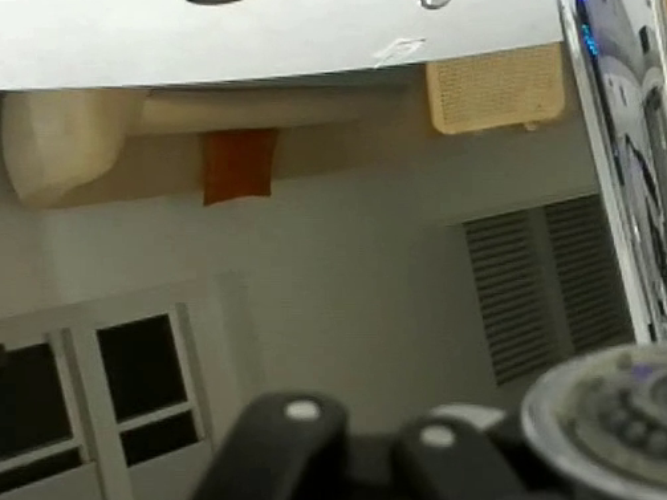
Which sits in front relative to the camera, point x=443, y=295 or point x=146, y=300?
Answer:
point x=146, y=300
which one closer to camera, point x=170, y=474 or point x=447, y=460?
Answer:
point x=447, y=460
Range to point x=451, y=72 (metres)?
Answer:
3.18
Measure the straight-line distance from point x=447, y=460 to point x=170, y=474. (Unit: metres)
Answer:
5.35
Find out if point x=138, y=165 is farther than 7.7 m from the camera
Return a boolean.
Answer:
false
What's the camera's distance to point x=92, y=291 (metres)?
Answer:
5.07
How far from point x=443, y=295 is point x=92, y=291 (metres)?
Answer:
2.48
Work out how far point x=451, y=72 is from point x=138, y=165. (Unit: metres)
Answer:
2.14
